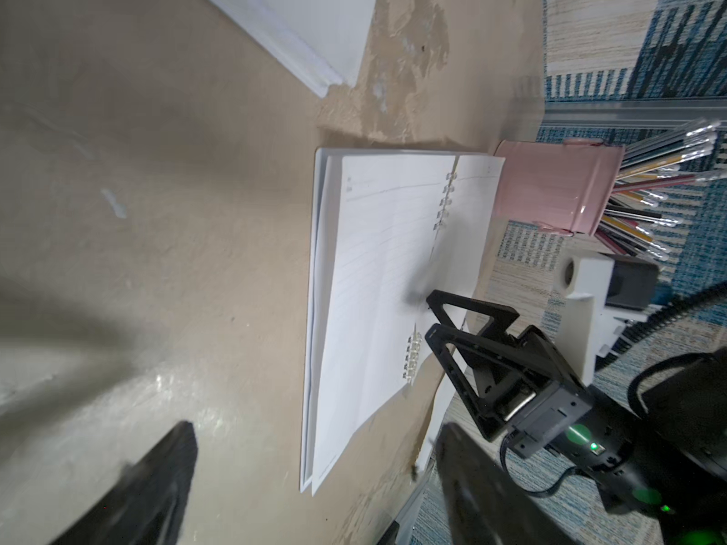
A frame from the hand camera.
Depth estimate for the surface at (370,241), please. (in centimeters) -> Roughly 19.3 cm.
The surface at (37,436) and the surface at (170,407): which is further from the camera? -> The surface at (170,407), it's more distant.
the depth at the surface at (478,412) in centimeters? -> 24.1 cm.
